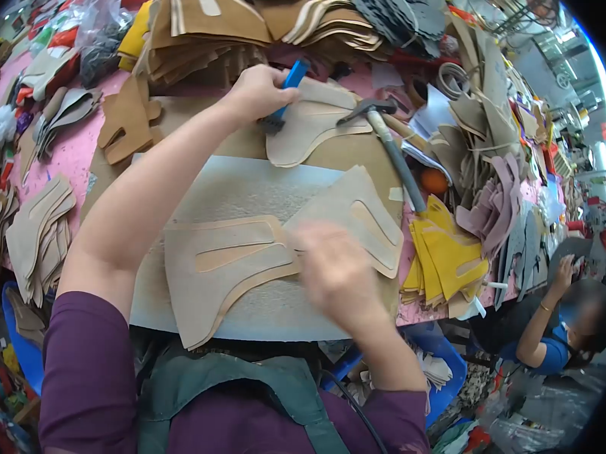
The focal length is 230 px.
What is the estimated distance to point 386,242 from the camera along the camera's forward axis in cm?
36.2

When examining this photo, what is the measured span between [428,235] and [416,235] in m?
0.02

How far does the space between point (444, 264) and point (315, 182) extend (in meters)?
0.29

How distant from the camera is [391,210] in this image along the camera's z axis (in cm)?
38.7

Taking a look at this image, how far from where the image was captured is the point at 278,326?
0.31 m

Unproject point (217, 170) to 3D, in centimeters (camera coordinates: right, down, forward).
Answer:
(-11.4, -7.7, 29.4)

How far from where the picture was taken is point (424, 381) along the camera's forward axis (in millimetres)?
269

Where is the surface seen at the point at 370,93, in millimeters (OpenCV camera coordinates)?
(151, -285, 426)

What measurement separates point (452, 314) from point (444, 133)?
1.286 feet

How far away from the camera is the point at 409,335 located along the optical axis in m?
0.59

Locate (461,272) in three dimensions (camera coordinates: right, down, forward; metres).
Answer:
(0.320, 0.088, 0.381)

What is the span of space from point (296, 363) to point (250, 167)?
283mm

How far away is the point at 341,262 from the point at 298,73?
0.26 metres

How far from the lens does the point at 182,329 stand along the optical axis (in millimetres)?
272

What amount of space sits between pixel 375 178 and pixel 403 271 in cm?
19.0

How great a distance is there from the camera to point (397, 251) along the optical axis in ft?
1.22

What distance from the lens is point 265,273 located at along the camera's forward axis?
0.30 meters

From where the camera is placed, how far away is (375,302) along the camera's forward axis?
0.25 meters
